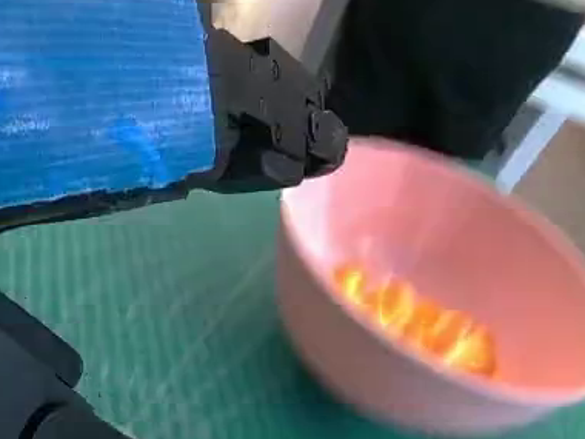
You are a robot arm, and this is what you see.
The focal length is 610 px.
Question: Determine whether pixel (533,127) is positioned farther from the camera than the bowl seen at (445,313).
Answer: yes

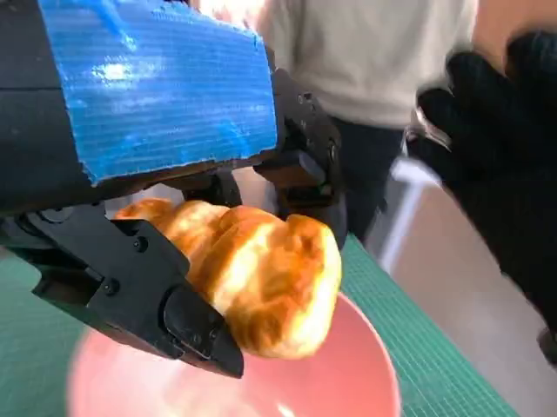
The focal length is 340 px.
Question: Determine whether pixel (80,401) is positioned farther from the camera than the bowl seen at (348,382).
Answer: no

